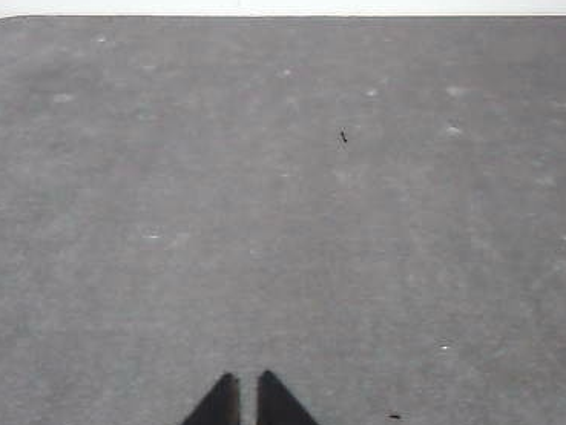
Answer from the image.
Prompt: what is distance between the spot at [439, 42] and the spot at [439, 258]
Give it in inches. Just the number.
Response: 13.7

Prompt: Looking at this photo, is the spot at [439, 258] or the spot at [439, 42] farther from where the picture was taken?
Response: spot at [439, 42]

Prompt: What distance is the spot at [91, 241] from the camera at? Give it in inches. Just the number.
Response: 14.4

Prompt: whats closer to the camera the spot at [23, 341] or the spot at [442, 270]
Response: spot at [23, 341]

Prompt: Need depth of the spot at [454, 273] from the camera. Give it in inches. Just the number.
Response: 13.8

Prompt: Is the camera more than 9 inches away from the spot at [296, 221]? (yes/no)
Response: yes

